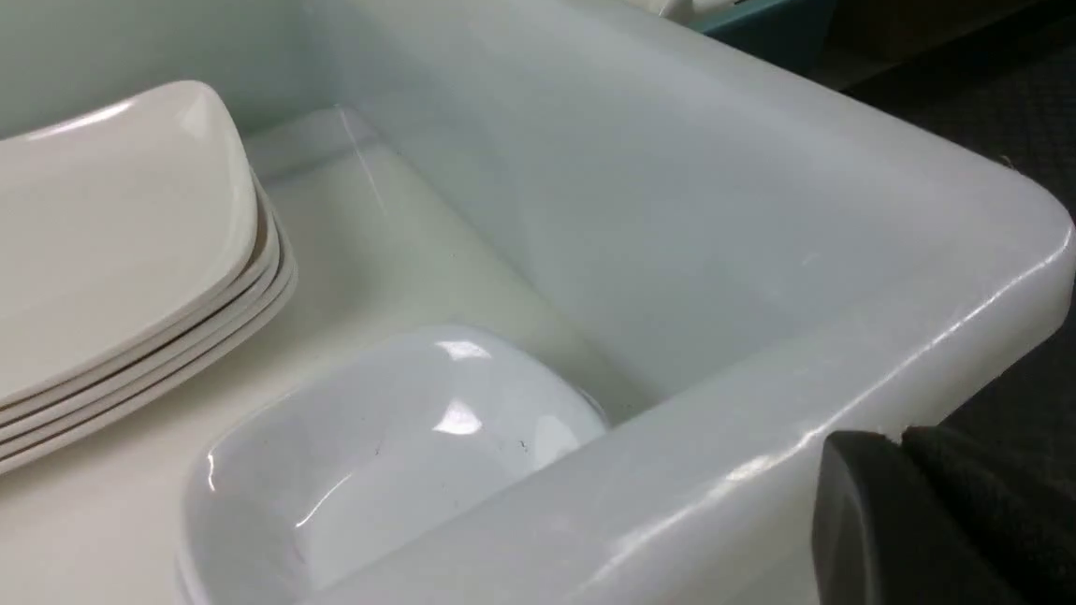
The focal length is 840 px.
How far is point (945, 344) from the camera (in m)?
0.146
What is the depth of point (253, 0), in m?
0.514
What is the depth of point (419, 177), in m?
0.479
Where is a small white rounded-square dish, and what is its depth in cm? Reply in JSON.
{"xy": [443, 416], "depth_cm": 29.8}
